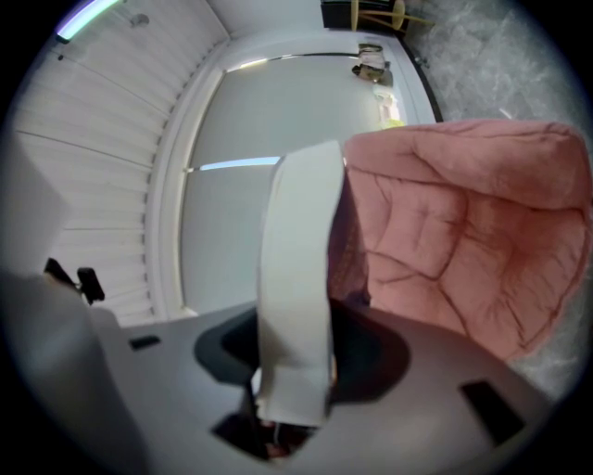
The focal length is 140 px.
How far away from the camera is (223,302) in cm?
123.6

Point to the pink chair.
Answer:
[463,242]

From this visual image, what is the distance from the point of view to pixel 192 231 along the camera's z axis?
127.9cm

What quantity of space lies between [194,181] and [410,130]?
1.792 m

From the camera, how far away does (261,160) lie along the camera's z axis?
109.1 cm

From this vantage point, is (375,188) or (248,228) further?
(248,228)

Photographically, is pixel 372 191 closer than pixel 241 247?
Yes

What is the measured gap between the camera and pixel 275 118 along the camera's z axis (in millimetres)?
1054

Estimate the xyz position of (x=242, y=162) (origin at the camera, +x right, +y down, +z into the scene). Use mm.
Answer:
(-521, -643, 1130)

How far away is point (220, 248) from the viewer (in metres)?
1.207

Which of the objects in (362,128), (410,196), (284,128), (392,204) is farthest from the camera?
(284,128)

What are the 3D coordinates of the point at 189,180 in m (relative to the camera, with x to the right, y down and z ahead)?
(-1.247, -0.603, 1.275)

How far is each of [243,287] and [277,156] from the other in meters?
1.185

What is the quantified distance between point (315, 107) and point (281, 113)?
0.317 metres

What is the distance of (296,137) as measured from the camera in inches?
40.32

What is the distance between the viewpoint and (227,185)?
1.167m

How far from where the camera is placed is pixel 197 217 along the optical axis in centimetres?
125.5

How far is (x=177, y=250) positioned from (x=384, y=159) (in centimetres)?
197.8
